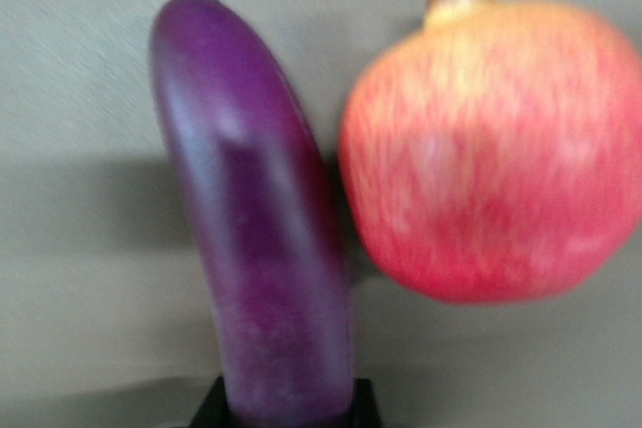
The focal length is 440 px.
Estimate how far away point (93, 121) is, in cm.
12.8
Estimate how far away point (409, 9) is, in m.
0.14
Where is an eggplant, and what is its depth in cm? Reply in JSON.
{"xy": [250, 169], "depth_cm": 10.1}
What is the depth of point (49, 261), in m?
0.13
